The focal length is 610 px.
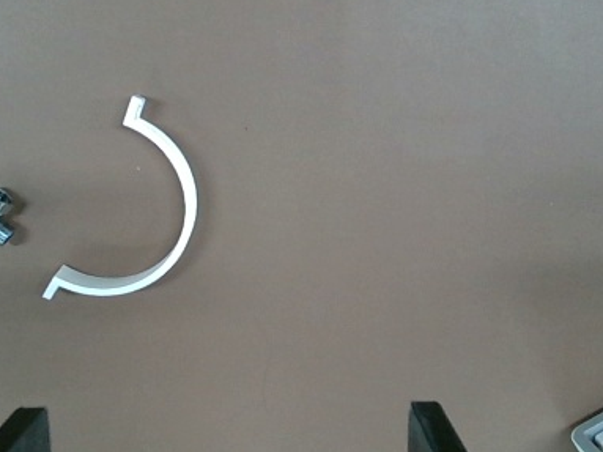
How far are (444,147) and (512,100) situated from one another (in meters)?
0.070

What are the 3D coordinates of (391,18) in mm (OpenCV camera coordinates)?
(75, -175, 507)

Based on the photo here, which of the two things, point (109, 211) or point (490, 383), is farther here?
point (490, 383)

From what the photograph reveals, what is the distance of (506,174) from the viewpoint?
0.546m

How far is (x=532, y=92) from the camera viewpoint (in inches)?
20.87

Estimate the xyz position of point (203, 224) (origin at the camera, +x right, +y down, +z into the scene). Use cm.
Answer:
(-8.7, -0.2, 53.8)

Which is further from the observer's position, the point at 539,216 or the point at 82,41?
the point at 539,216

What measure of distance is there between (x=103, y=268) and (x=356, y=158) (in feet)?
0.807

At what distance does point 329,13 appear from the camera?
0.502 meters

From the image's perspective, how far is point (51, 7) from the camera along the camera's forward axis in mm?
484

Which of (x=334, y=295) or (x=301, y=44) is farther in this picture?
(x=334, y=295)

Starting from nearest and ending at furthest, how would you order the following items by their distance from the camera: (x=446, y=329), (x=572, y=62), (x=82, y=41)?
(x=82, y=41) → (x=572, y=62) → (x=446, y=329)

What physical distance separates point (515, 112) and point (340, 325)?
0.244 meters

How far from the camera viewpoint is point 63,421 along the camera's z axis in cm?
57.5

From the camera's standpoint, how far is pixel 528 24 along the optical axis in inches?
20.31

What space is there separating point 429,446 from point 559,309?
497 millimetres

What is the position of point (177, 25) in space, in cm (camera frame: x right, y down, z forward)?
(-10.4, -16.7, 49.5)

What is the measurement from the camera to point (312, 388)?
58.4 centimetres

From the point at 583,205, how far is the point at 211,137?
337 mm

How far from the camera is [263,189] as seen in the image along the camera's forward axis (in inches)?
21.04

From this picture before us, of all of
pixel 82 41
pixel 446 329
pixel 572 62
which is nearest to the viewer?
pixel 82 41

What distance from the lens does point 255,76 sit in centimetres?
51.0

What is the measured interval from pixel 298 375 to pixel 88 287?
20.8 centimetres
